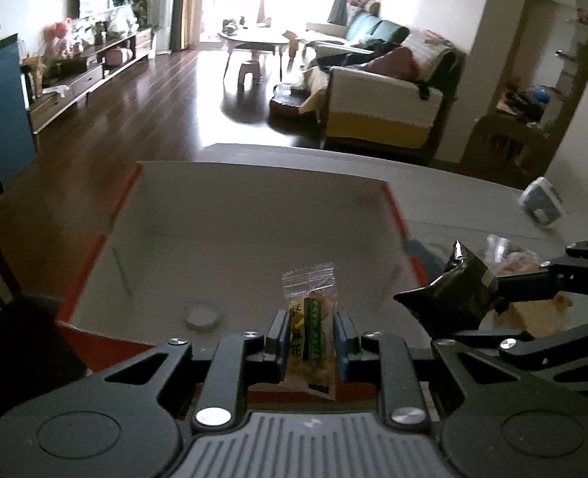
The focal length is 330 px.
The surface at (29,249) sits 1.242 meters from the camera.
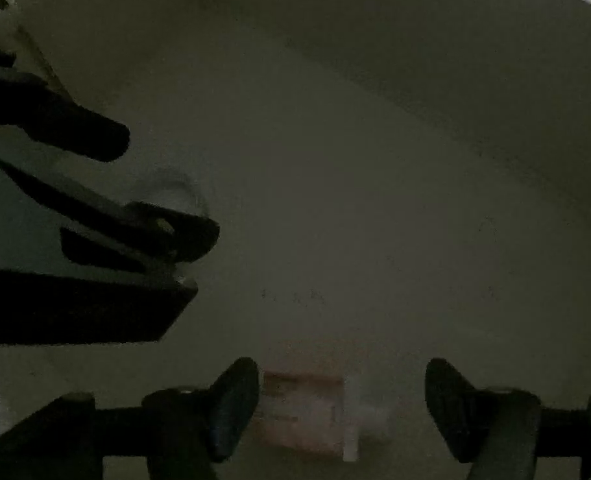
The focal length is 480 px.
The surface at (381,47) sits 0.219 meters from the camera.
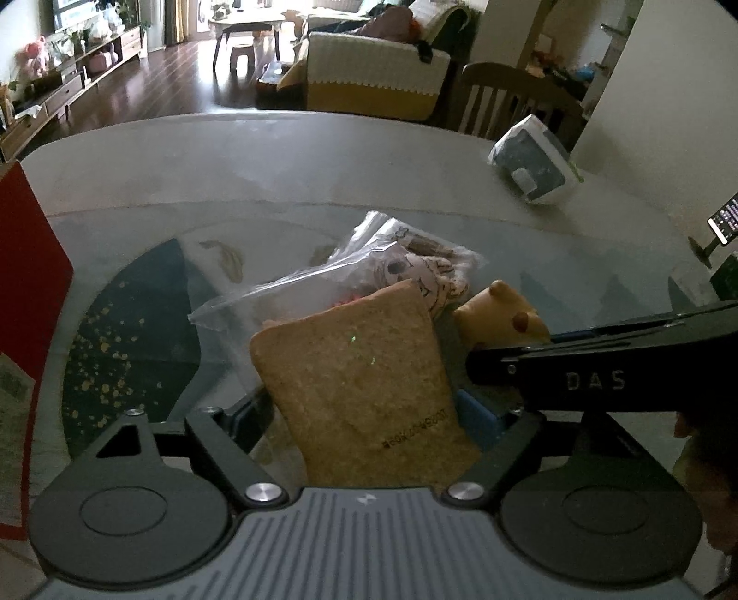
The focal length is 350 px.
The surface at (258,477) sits 0.066 meters from the camera.
